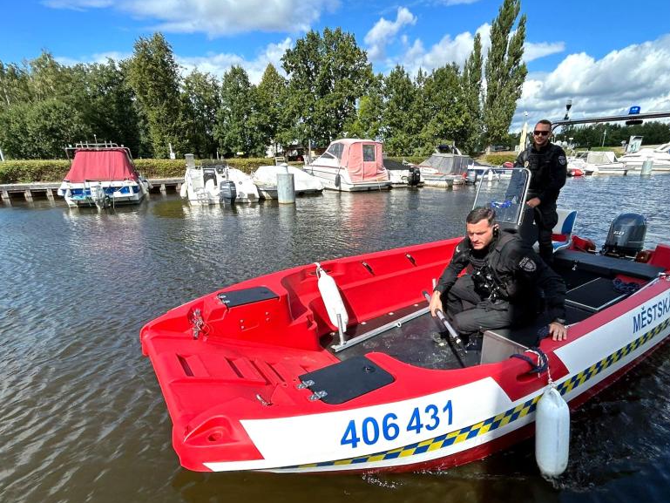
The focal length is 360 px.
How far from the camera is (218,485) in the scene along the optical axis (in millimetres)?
2584

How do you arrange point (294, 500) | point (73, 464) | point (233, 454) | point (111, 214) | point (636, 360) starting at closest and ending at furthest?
point (233, 454) → point (294, 500) → point (73, 464) → point (636, 360) → point (111, 214)

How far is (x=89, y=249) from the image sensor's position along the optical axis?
9.78 m

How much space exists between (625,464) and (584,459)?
30cm

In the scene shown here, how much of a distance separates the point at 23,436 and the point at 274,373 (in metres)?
2.28

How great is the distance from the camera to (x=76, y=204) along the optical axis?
1720 cm

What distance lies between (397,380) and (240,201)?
17263 millimetres

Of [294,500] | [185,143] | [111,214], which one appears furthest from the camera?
[185,143]

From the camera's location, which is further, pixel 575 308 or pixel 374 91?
pixel 374 91

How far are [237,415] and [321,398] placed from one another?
489 millimetres

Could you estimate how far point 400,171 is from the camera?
24.8m

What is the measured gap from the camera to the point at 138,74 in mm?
29684

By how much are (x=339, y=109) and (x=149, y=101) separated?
15878mm

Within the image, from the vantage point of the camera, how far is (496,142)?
43141 millimetres

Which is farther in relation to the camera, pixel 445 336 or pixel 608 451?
pixel 445 336

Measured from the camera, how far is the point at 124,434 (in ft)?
10.5

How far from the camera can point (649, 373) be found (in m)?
3.74

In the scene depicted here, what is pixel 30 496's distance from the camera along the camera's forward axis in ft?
8.78

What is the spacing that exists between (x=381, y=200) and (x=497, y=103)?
3023 cm

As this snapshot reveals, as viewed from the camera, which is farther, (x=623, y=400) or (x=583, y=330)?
(x=623, y=400)

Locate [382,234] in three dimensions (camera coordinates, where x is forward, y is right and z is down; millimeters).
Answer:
(11152, 1483, -512)

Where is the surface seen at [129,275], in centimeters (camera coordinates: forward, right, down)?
(756, -409, 47)

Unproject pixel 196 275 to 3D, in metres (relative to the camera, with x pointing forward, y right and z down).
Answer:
(7.45, -2.74, 0.49)
